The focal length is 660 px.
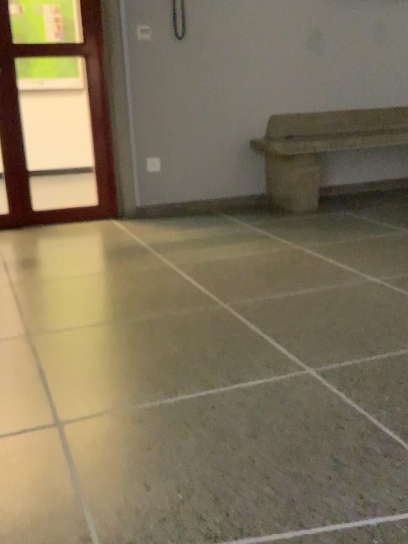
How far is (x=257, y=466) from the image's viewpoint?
1.43 m

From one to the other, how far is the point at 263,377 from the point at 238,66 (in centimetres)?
303

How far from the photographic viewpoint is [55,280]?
2910 millimetres

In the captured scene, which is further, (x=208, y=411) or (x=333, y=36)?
(x=333, y=36)

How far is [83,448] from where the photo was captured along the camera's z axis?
153cm

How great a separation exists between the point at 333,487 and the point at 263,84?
11.7ft

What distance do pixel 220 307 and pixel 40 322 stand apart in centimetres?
66

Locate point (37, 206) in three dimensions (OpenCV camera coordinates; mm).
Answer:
(-1084, -424, 4300)

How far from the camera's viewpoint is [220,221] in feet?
13.3

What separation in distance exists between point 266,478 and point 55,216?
3.25 m

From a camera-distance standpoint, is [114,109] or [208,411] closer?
[208,411]

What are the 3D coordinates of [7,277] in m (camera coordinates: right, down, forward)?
(-0.89, 0.02, 3.00)

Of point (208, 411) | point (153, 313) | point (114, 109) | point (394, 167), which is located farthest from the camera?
point (394, 167)

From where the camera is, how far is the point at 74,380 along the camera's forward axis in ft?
6.21

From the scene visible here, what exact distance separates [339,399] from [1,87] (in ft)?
10.1

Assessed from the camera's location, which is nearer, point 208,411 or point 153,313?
point 208,411

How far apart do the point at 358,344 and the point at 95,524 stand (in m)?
1.10

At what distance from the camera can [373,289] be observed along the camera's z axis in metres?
2.62

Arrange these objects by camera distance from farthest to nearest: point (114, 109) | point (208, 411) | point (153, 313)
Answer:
point (114, 109)
point (153, 313)
point (208, 411)

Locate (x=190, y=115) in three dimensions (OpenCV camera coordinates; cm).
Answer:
(-9, -104, 436)

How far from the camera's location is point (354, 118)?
4.57 meters

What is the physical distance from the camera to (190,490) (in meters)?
1.36

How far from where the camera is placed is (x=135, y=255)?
329 cm
